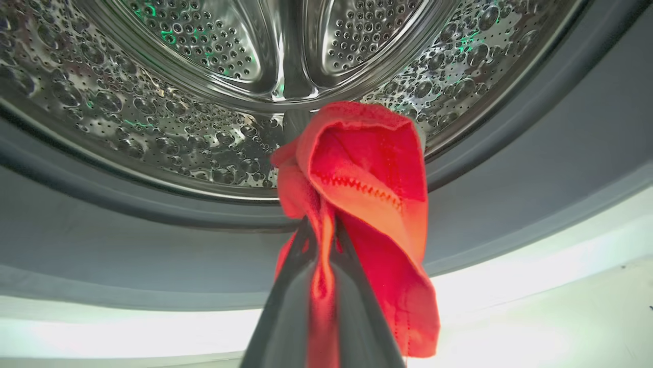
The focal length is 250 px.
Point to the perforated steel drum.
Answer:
(152,118)

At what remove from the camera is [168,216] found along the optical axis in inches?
6.84

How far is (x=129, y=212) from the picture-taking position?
16.0 cm
